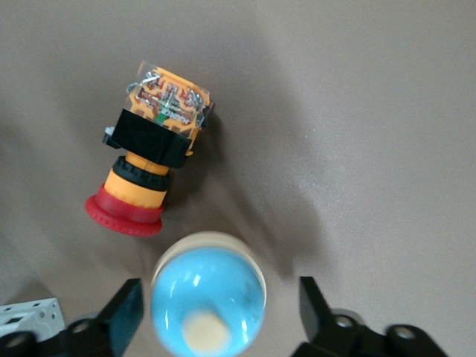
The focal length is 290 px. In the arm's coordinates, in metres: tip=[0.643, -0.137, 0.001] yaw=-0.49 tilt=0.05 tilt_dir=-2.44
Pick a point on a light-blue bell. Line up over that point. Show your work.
Light-blue bell: pixel (208, 297)
Spot straight below the gripper: (220, 284)
Offset right in the image ~ -0.003 m
Offset up in the image ~ 0.011 m, ignoring height (the point only appears below the landing spot because of the viewpoint)
Image right, in the arm's axes = (cos(yaw), sin(yaw)) = (cos(-0.49), sin(-0.49)) = (0.882, -0.471)
Image up, in the arm's axes = (-sin(yaw), cos(yaw)) = (0.471, 0.882)
Move = offset right * image right + offset up * image up = -0.003 * (0.882, -0.471) + 0.011 * (0.471, 0.882) = (0.003, 0.011) m
New position = tip + move = (0.643, -0.137) + (0.003, 0.011) = (0.646, -0.126) m
Distance to move = sqrt(0.003**2 + 0.011**2) = 0.011 m
Already lined up (within 0.02 m)? 0.011 < 0.02, so yes
